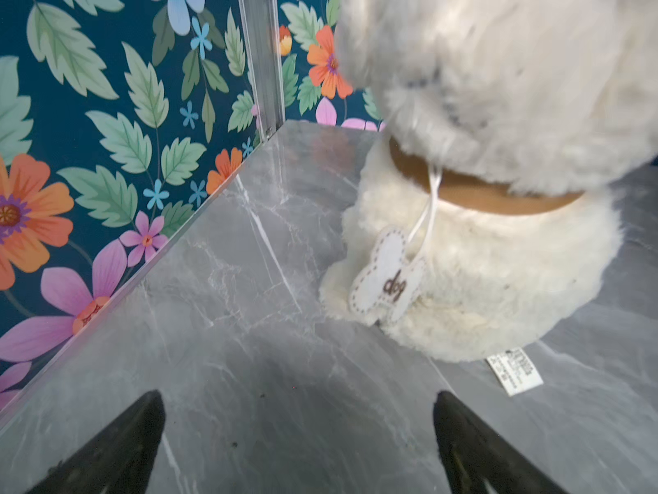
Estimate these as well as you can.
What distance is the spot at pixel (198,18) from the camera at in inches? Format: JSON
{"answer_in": 12.1}
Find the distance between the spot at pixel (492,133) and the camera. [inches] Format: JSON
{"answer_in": 3.4}
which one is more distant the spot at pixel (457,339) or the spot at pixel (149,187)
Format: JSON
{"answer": "spot at pixel (149,187)"}
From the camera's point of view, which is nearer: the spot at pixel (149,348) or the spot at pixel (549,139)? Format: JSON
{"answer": "spot at pixel (549,139)"}
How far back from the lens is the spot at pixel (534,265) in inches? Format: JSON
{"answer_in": 5.0}
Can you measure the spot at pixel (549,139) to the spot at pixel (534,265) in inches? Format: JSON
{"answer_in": 2.3}
